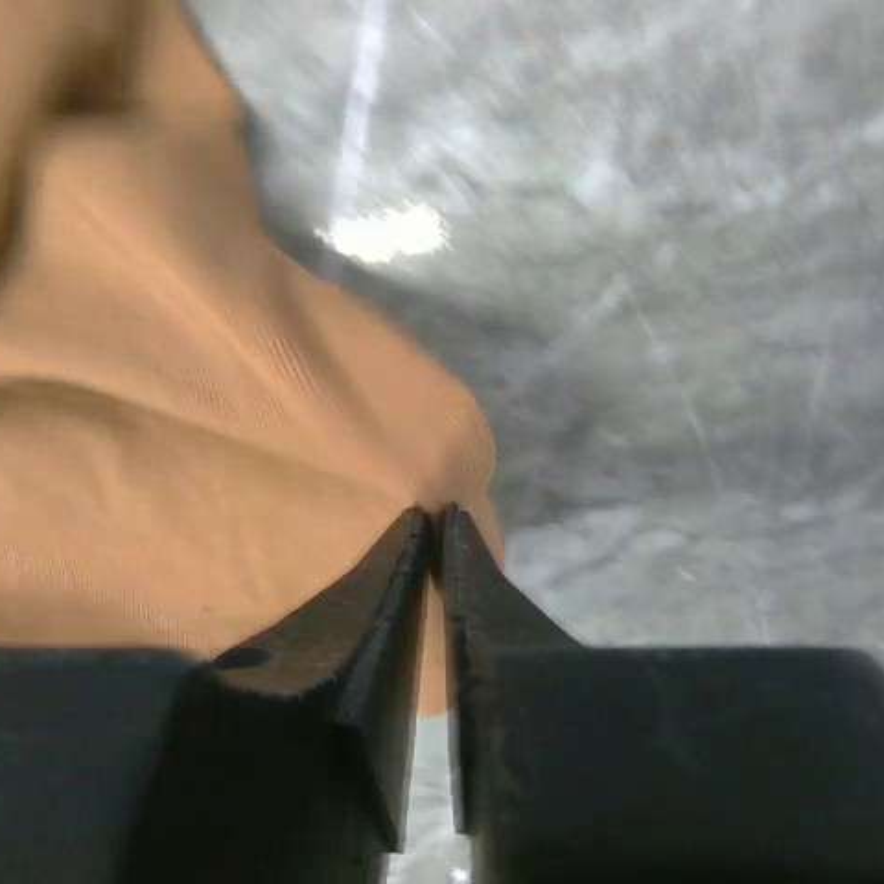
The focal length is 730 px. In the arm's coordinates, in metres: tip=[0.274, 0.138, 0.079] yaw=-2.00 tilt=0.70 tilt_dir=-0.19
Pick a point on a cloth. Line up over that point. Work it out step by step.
Cloth: at (137, 433)
Spot straight below the gripper: (471, 481)
Error right in the picture ≈ -0.106 m
Error up in the picture ≈ 0.006 m
Picture right, in the arm's axes = (cos(yaw), sin(yaw)) = (cos(-2.00), sin(-2.00)) = (-0.416, -0.909)
Picture up, in the arm's axes = (-sin(yaw), cos(yaw)) = (0.909, -0.416)
Move = error right × picture right + error up × picture up = -0.106 × (-0.416, -0.909) + 0.006 × (0.909, -0.416) = (0.050, 0.094) m
Goal = tip + move = (0.274, 0.138) + (0.050, 0.094) = (0.324, 0.232) m
Distance to move = √(0.050² + 0.094²) = 0.106 m
Lined up before moving (within 0.02 m)? 0.106 ≥ 0.02, so no
